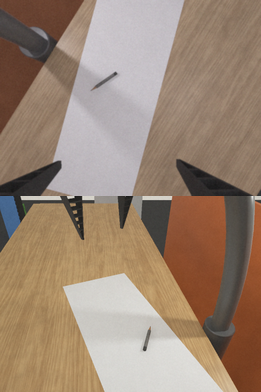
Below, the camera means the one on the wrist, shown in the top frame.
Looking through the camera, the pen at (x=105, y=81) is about 41.2 cm away.
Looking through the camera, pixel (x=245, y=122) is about 42.4 cm away.
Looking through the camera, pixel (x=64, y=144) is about 42.0 cm away.
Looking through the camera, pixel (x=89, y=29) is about 42.2 cm away.
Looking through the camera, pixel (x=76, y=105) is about 42.1 cm away.
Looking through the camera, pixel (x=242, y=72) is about 42.4 cm away.
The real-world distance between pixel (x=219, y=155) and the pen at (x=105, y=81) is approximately 40.4 cm.
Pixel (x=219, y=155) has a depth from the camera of 42.3 cm.
